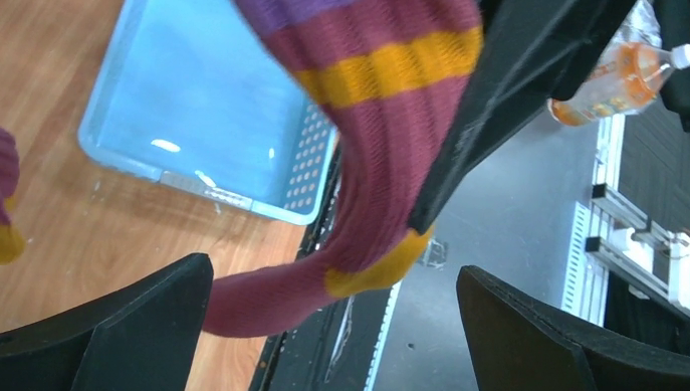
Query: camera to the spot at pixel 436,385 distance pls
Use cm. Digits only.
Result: 55.9
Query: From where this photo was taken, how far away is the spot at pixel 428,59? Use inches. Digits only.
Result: 4.0
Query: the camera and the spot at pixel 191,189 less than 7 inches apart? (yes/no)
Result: No
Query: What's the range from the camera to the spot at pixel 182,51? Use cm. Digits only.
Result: 45.4
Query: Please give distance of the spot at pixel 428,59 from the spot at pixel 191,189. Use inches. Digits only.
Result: 11.6
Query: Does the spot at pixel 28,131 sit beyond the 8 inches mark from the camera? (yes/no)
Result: Yes
